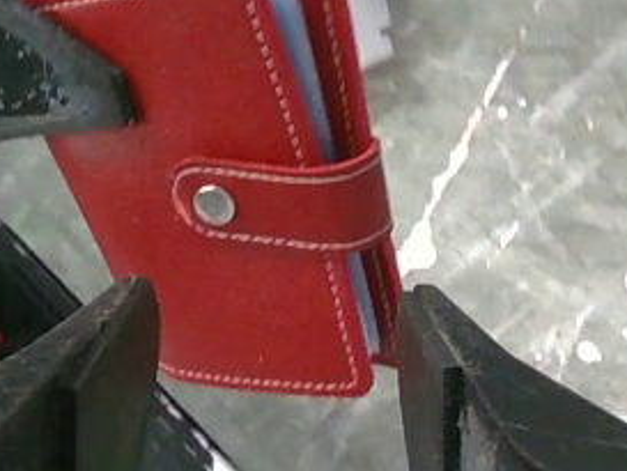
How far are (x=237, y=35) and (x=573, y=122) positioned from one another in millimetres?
189

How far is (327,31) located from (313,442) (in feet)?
0.804

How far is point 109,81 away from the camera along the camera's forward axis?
0.633 feet

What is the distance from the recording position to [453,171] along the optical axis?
36.1 cm

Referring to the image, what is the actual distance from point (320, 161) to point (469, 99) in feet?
0.602

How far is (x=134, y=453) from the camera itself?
12.3 centimetres

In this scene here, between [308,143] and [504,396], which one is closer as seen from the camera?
[504,396]

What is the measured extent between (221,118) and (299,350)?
6.1 cm

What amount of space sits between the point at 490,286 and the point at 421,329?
0.232 metres

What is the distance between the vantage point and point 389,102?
38.3cm

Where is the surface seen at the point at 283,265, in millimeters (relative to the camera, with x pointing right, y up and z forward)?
(-7, -7, 207)

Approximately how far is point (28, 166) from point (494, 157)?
306 mm

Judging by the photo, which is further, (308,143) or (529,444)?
(308,143)

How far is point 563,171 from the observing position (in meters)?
0.332

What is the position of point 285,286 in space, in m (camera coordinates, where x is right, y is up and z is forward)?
(-0.006, -0.011, 0.210)

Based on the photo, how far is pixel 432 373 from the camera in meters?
0.105

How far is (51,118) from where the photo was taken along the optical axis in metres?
0.201

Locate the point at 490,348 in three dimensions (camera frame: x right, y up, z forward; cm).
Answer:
(2.1, -1.3, 11.0)

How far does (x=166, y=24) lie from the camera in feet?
0.602

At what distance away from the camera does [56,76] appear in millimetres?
195
